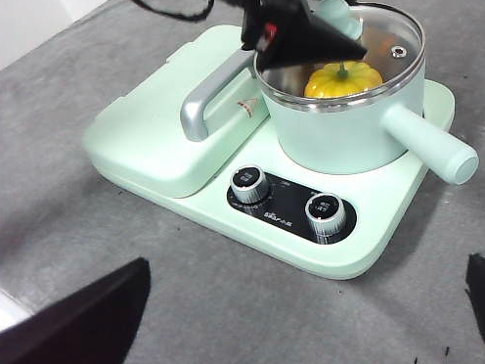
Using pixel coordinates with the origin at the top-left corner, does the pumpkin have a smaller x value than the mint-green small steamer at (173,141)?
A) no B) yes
A

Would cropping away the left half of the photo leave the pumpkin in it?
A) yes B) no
A

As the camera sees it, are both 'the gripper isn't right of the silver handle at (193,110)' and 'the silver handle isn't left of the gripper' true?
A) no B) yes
A

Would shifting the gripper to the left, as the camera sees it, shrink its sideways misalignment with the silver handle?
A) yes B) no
A

